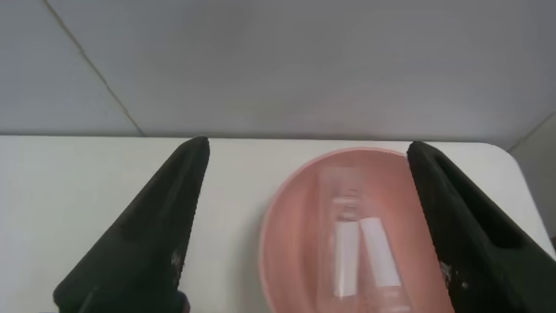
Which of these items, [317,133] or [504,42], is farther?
[317,133]

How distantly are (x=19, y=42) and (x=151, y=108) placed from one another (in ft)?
0.33

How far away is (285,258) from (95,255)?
158 millimetres

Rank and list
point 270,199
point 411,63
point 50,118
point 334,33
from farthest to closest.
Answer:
point 50,118, point 270,199, point 411,63, point 334,33

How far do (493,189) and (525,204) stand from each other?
3.0cm

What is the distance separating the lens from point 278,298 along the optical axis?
0.18 meters

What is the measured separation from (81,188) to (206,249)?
5.59 inches

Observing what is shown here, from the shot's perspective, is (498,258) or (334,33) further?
(334,33)

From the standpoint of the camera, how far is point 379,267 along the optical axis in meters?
0.21

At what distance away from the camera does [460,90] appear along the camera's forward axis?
0.25 meters

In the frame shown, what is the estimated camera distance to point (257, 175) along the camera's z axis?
0.29 m

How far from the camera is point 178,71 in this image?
0.24m

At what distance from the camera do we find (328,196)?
0.24 m

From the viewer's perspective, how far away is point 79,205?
28.2 centimetres

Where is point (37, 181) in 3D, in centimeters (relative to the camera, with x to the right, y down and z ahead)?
(-23.6, 2.5, 29.6)

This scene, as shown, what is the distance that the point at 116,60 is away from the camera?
237 millimetres

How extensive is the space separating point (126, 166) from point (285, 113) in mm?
167

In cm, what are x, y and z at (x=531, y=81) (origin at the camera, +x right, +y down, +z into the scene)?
(20.5, -6.1, 23.9)

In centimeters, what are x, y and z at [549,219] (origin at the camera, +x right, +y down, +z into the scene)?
(48.9, 11.3, 52.5)

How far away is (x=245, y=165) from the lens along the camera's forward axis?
0.985 ft

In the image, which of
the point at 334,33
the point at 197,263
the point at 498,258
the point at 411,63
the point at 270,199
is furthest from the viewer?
the point at 270,199

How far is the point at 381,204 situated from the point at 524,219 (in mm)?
142

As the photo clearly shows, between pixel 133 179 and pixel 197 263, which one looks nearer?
pixel 197 263
